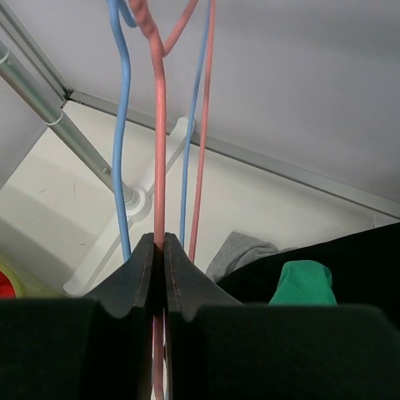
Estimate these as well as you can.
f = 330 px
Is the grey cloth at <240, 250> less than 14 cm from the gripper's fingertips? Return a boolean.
false
